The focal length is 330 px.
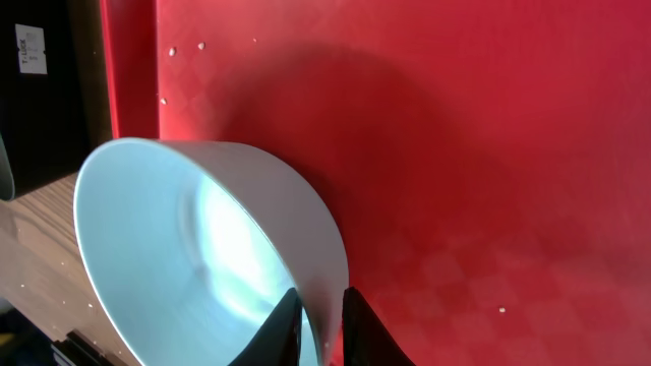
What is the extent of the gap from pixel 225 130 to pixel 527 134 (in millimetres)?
113

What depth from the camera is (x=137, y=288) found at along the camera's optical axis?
0.15m

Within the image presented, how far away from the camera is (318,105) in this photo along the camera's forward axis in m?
0.12

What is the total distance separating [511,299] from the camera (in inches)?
4.19

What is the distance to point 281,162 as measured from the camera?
0.423 ft

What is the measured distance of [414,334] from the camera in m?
0.13

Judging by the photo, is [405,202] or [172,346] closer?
[405,202]

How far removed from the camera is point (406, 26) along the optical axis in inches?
3.81

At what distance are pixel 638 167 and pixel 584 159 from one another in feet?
0.04

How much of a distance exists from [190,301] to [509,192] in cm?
14.5

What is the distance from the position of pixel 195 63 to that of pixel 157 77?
0.03 meters

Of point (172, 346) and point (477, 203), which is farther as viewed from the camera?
point (172, 346)

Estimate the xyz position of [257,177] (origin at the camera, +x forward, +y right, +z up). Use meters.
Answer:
(0.105, -0.021, 0.001)

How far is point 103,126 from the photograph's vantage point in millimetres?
190

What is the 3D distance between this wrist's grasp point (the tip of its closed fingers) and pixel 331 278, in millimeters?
13

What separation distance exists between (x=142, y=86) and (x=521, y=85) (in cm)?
15.2

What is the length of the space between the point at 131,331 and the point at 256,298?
0.06 metres

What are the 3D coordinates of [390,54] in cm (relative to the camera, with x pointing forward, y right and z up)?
(10.1, 2.1, 3.9)

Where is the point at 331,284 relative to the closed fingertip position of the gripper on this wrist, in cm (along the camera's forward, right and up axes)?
(1.2, 0.3, 0.2)

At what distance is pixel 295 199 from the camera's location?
113mm

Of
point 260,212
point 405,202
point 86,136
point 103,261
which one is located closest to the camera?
point 260,212

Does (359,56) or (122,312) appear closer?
(359,56)

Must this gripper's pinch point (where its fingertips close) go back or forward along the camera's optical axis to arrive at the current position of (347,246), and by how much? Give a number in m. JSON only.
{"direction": "forward", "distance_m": 0.037}

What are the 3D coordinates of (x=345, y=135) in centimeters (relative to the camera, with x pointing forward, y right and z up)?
(11.7, 0.8, 1.6)

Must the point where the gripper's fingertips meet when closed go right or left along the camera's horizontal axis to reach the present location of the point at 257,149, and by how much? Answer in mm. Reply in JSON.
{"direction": "left", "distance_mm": 26}

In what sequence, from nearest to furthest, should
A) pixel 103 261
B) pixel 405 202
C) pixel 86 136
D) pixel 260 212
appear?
1. pixel 260 212
2. pixel 405 202
3. pixel 103 261
4. pixel 86 136

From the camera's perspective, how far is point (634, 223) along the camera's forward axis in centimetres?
8.5
